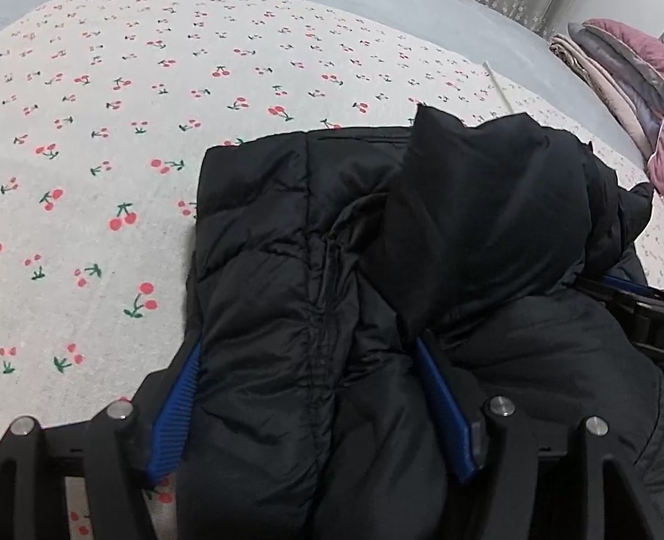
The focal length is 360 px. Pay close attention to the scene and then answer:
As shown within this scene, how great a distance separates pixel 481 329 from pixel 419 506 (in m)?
0.072

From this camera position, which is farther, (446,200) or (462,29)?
(462,29)

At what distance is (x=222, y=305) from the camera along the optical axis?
0.367 feet

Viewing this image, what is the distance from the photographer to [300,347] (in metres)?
0.108

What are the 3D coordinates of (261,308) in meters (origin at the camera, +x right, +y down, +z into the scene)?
(-0.022, 0.012, 0.111)

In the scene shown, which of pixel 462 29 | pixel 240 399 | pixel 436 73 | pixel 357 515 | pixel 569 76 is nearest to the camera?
pixel 357 515

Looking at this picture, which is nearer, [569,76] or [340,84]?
[340,84]

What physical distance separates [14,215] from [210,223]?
12.1 centimetres

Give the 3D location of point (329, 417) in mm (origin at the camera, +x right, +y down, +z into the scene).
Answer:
(0, 45, 102)

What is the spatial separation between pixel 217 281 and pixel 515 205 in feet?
0.359

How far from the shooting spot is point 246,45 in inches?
11.11

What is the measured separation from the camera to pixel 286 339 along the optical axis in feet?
0.355

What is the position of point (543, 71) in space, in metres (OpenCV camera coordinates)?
(0.523, -0.465, 0.655)

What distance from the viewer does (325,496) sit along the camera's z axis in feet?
0.284

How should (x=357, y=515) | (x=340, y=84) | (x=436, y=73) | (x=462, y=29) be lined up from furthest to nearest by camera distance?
(x=462, y=29) → (x=436, y=73) → (x=340, y=84) → (x=357, y=515)

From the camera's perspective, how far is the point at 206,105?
22.1 centimetres

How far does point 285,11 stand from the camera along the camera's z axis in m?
0.360

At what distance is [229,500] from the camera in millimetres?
82

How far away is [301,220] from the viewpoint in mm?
128

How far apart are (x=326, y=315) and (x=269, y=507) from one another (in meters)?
0.063

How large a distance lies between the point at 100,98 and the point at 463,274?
254 mm

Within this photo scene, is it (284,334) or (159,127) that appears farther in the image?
(159,127)

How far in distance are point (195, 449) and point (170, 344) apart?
2.37 inches
